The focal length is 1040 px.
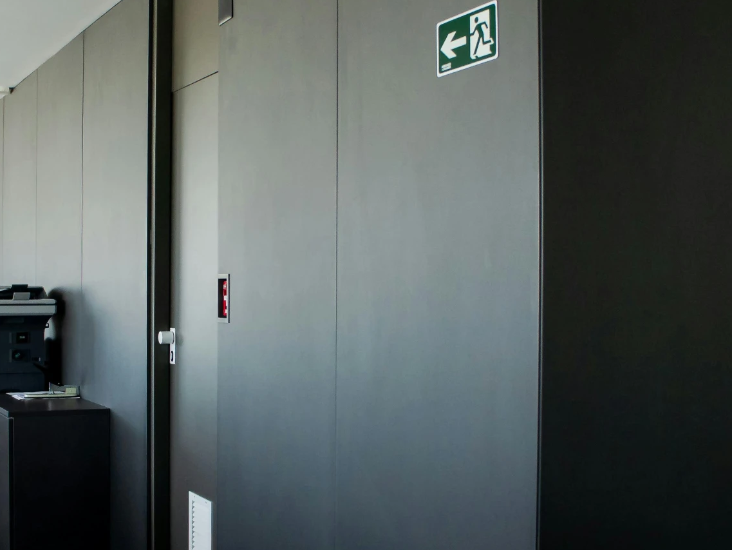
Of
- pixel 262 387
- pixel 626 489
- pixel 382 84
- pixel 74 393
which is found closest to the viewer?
pixel 626 489

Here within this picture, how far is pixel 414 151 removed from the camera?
262 centimetres

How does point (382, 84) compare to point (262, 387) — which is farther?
point (262, 387)

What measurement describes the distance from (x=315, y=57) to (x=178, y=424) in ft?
6.27

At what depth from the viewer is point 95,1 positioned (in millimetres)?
4929

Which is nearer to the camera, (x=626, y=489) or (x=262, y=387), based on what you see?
(x=626, y=489)

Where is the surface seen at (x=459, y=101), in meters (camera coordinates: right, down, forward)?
(0.22, -0.40, 2.46)

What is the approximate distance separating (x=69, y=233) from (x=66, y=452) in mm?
1371

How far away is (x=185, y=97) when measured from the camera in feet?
14.3

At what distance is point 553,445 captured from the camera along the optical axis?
7.32 feet

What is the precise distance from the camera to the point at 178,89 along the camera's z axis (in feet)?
14.6

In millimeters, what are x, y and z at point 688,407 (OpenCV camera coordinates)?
(735, 303, 2442)

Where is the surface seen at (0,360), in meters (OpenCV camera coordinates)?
(-1.98, 0.46, 5.49)

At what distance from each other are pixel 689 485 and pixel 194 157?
252 centimetres

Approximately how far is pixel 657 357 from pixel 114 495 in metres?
3.09

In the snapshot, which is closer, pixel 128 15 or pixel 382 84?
pixel 382 84

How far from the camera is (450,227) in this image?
2482 millimetres

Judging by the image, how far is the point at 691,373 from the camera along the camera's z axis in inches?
96.3

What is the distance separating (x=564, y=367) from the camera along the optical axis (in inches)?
88.2

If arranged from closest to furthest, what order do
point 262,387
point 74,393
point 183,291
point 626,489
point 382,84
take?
point 626,489, point 382,84, point 262,387, point 183,291, point 74,393

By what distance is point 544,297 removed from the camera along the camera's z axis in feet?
7.26

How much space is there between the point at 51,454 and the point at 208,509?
1070mm

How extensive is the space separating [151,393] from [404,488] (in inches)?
80.0
